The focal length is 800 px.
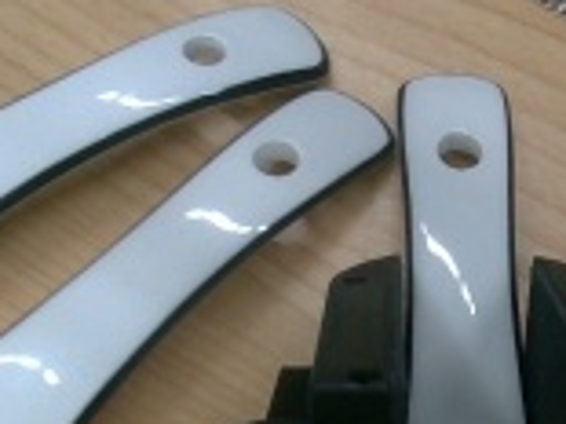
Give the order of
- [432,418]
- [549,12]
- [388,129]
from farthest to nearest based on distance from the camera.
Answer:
[549,12]
[388,129]
[432,418]

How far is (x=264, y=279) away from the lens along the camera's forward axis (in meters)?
0.119

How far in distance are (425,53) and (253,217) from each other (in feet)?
0.152

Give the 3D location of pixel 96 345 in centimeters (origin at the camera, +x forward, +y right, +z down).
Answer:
(10.5, -2.4, 1.7)

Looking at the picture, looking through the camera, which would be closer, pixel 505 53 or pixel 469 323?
pixel 469 323

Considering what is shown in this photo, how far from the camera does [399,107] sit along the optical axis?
0.117 metres

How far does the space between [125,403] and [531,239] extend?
2.42 inches

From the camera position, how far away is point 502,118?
11.3 cm

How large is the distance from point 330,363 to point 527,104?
0.239ft

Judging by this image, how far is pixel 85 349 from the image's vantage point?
0.346 ft

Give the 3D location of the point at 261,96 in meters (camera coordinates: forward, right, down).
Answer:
(0.133, -0.003, -0.018)

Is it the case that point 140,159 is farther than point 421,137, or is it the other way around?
point 140,159

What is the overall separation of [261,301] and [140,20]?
58 mm

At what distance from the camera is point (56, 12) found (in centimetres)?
14.8

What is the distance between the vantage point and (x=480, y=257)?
9.4 centimetres

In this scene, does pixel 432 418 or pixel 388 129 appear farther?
pixel 388 129

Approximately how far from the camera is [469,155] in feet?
0.359

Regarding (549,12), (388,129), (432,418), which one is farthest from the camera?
(549,12)

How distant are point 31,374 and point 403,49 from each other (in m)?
0.079

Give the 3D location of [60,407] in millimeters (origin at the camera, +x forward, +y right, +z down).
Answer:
(102, -28, 25)

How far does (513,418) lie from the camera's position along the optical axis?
0.283ft

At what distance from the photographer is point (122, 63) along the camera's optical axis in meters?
0.125

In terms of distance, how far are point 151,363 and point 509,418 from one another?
52 mm
